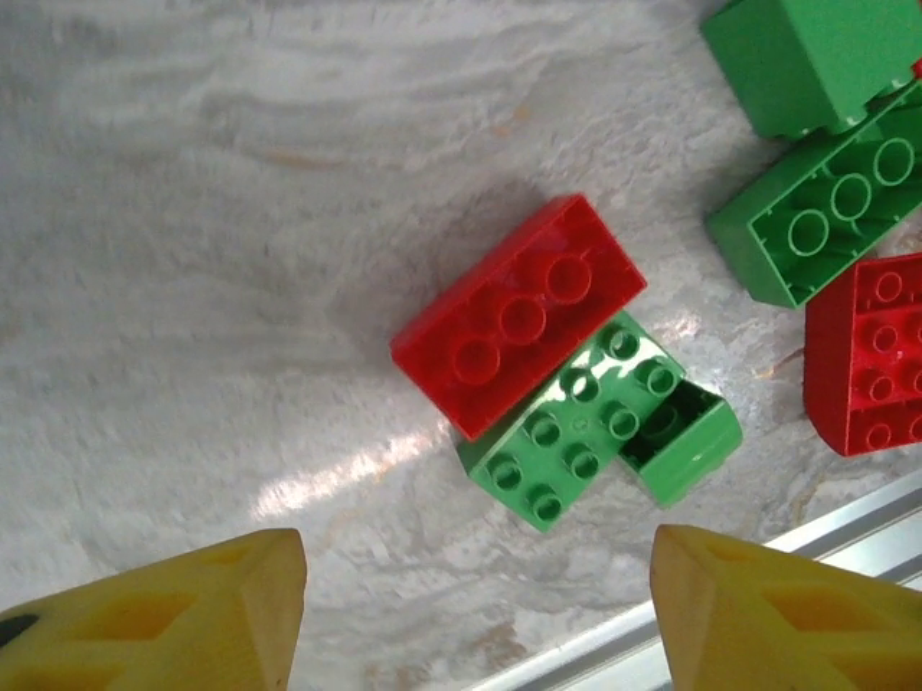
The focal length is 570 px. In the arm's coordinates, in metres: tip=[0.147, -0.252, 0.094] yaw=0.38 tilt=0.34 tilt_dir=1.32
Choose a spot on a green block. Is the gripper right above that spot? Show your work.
Green block: pixel (813, 218)
Spot straight below the gripper: (420, 417)
Offset right in the image ≈ 0.110 m
Offset up in the image ≈ 0.058 m
Image right, in the arm's axes = (cos(yaw), sin(yaw)) = (cos(0.38), sin(0.38)) = (0.929, 0.371)
Image up, in the arm's axes = (-sin(yaw), cos(yaw)) = (-0.371, 0.929)
Move = offset right * image right + offset up * image up = 0.110 * (0.929, 0.371) + 0.058 * (-0.371, 0.929) = (0.081, 0.095) m
Goal = tip + move = (0.147, -0.252) + (0.081, 0.095) = (0.228, -0.157) m
Length of the move = sqrt(0.081^2 + 0.095^2) = 0.125 m
Lined up (within 0.02 m)? 0.125 >= 0.02, so no
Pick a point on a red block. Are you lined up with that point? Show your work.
Red block: pixel (873, 353)
Spot straight below the gripper: (420, 417)
Offset right in the image ≈ 0.139 m
Offset up in the image ≈ 0.018 m
Image right, in the arm's axes = (cos(yaw), sin(yaw)) = (cos(0.38), sin(0.38)) = (0.929, 0.371)
Image up, in the arm's axes = (-sin(yaw), cos(yaw)) = (-0.371, 0.929)
Move = offset right * image right + offset up * image up = 0.139 * (0.929, 0.371) + 0.018 * (-0.371, 0.929) = (0.122, 0.068) m
Goal = tip + move = (0.147, -0.252) + (0.122, 0.068) = (0.269, -0.184) m
Length of the move = sqrt(0.122^2 + 0.068^2) = 0.140 m
Lined up (within 0.02 m)? 0.140 >= 0.02, so no
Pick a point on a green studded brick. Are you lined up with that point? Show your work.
Green studded brick: pixel (569, 434)
Spot straight below the gripper: (420, 417)
Offset right in the image ≈ 0.040 m
Offset up in the image ≈ -0.002 m
Image right, in the arm's axes = (cos(yaw), sin(yaw)) = (cos(0.38), sin(0.38)) = (0.929, 0.371)
Image up, in the arm's axes = (-sin(yaw), cos(yaw)) = (-0.371, 0.929)
Move = offset right * image right + offset up * image up = 0.040 * (0.929, 0.371) + (-0.002) * (-0.371, 0.929) = (0.038, 0.013) m
Goal = tip + move = (0.147, -0.252) + (0.038, 0.013) = (0.185, -0.239) m
Length of the move = sqrt(0.038^2 + 0.013^2) = 0.040 m
Lined up (within 0.02 m)? 0.040 >= 0.02, so no
